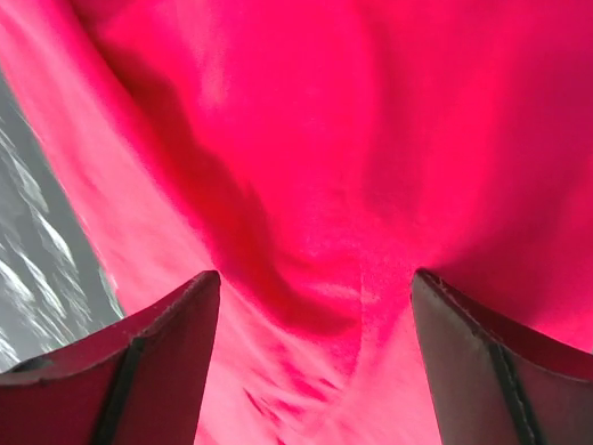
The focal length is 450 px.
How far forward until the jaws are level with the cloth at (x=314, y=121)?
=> 0.025 meters.
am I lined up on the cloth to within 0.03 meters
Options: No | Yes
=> No
